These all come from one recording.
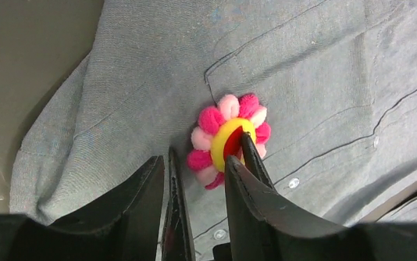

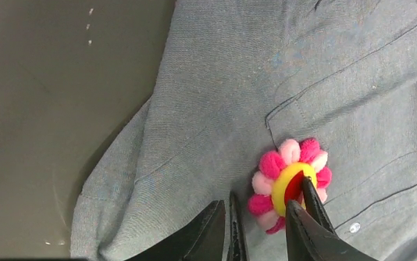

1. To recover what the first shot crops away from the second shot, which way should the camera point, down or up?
up
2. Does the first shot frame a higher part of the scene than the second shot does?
no
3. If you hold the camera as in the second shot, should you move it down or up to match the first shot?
down
